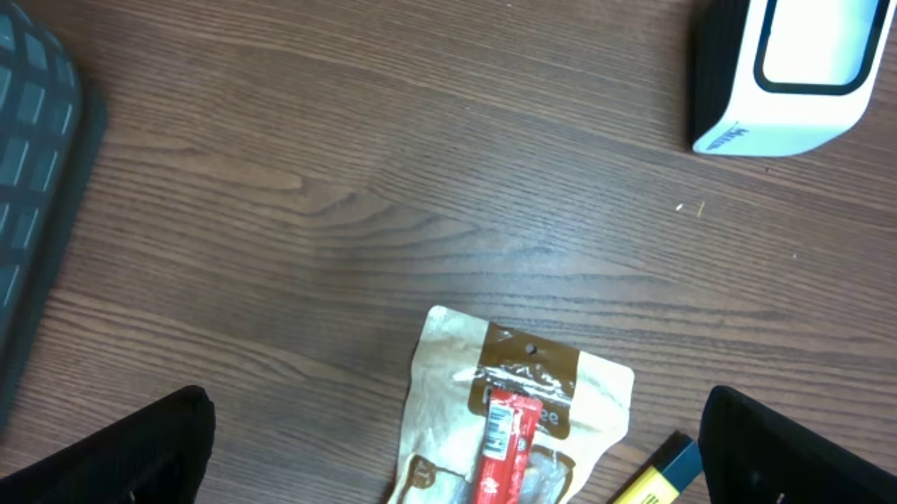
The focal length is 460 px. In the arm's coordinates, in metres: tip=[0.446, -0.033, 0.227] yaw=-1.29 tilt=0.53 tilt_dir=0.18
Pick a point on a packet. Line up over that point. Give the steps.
Packet: at (478, 357)
Where the gripper would land: (430, 322)
Offset right in the picture ≈ 0.033 m
Offset up in the picture ≈ -0.023 m
Picture right, in the arm's axes = (cos(yaw), sin(yaw)) = (cos(-1.29), sin(-1.29)) = (0.277, -0.961)
Picture up, in the arm's axes = (-sin(yaw), cos(yaw)) = (0.961, 0.277)
Move = offset right × picture right + offset up × picture up = 0.033 × (0.277, -0.961) + (-0.023) × (0.961, 0.277) = (-0.013, -0.038) m
Target = tip + move = (0.446, -0.033) + (-0.013, -0.038) = (0.433, -0.071) m
Distance to move = √((-0.013)² + (-0.038)²) = 0.040 m
Lined up to begin with (within 0.02 m)? 0.040 ≥ 0.02, so no
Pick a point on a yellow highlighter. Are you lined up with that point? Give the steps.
Yellow highlighter: at (674, 469)
Where the gripper would land: (430, 322)
Offset right in the picture ≈ 0.170 m
Offset up in the picture ≈ -0.100 m
Picture right, in the arm's axes = (cos(yaw), sin(yaw)) = (cos(-1.29), sin(-1.29)) = (0.277, -0.961)
Picture up, in the arm's axes = (-sin(yaw), cos(yaw)) = (0.961, 0.277)
Move = offset right × picture right + offset up × picture up = 0.170 × (0.277, -0.961) + (-0.100) × (0.961, 0.277) = (-0.049, -0.191) m
Target = tip + move = (0.446, -0.033) + (-0.049, -0.191) = (0.397, -0.224) m
Distance to move = √((-0.049)² + (-0.191)²) = 0.197 m
Lined up (within 0.02 m)? 0.197 ≥ 0.02, so no
